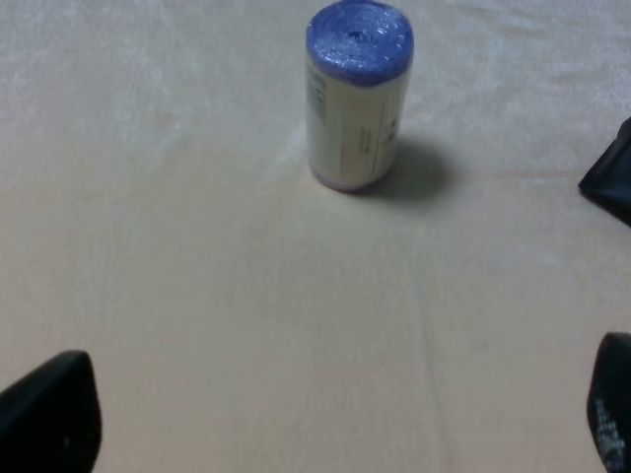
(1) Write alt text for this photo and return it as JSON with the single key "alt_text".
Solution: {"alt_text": "A blue roll with a pale paper label stands upright on a beige cloth-like surface, with dark gripper fingers at the lower corners and a black object at the right edge."}
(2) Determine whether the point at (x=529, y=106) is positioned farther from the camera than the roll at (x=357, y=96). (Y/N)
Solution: Y.
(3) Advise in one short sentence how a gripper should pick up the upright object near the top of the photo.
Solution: Close the fingers gently around its sides, keeping it upright so it doesn't tip over or get crushed.
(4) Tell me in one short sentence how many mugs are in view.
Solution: There are no mugs in view.
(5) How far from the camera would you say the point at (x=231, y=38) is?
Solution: 47.2 cm, roughly.
